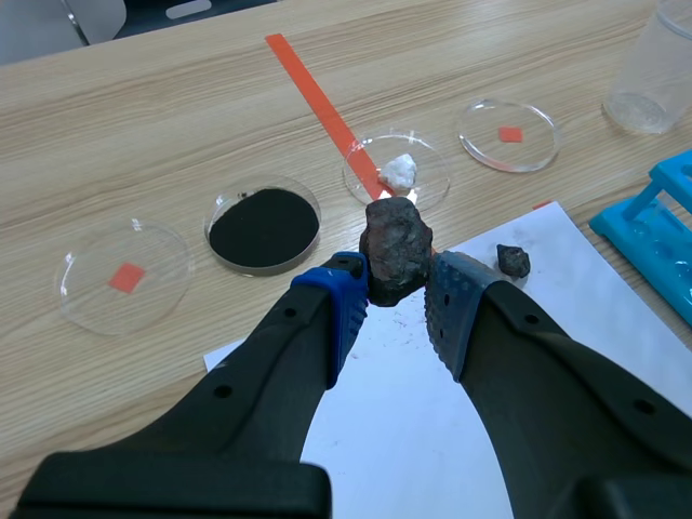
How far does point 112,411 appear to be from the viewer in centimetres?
25.1

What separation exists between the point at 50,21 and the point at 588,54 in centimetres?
96.2

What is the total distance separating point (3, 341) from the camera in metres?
0.270

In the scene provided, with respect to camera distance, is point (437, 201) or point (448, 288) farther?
point (437, 201)

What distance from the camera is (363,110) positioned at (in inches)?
15.59

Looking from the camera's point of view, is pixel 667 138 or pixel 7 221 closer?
pixel 7 221

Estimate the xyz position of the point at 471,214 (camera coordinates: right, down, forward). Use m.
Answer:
(0.096, -0.042, 0.336)

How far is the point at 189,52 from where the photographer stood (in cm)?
43.4

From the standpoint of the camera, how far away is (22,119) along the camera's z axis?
374 millimetres

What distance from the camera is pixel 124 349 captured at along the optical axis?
271 millimetres

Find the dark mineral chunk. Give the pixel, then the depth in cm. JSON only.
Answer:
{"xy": [396, 243], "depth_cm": 13.5}

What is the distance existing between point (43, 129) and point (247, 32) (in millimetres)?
223

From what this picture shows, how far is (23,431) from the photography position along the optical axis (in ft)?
0.798

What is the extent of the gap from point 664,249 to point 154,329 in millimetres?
360

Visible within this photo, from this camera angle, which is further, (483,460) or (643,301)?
(643,301)

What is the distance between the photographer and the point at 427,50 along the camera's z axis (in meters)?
0.449

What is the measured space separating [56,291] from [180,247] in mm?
86

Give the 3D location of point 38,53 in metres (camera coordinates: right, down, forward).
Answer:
(-0.613, -0.422, 0.829)
